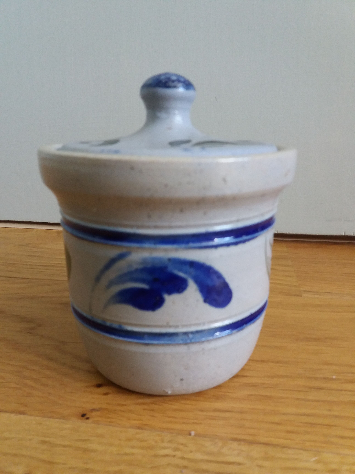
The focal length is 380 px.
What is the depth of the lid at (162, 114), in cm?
17.1
